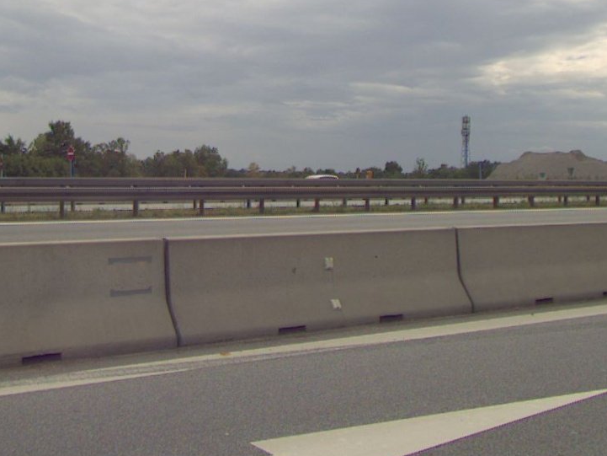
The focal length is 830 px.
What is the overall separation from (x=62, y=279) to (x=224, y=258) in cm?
155

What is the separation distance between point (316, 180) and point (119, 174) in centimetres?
952

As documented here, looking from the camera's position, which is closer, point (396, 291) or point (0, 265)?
point (0, 265)

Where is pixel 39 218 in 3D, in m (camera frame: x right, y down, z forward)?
(-5.45, -0.15, 16.55)

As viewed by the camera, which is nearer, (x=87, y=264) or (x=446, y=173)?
(x=87, y=264)

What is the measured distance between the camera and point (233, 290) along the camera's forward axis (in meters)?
7.12

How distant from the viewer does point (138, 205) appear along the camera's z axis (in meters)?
21.2

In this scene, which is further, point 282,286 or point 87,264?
point 282,286

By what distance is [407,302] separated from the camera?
834 cm

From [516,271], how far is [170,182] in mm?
12500

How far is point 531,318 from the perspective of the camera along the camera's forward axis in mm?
8562

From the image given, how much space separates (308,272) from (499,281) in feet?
8.41

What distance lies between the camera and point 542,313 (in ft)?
28.6

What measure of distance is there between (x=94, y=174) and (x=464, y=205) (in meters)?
11.6

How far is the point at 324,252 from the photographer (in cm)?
778

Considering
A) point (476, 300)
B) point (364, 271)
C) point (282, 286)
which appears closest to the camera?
point (282, 286)

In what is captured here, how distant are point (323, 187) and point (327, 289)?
645 inches

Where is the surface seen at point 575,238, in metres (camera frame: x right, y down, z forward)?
(3.09, 0.08, 10.34)

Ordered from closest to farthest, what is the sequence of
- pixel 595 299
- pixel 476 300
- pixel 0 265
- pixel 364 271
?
pixel 0 265, pixel 364 271, pixel 476 300, pixel 595 299

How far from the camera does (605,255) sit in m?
10.7

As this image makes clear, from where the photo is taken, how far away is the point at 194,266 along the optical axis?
6930 mm

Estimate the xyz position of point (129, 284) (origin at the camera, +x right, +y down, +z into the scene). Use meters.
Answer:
(-1.38, 0.43, 6.47)

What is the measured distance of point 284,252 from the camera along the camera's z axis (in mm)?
7563
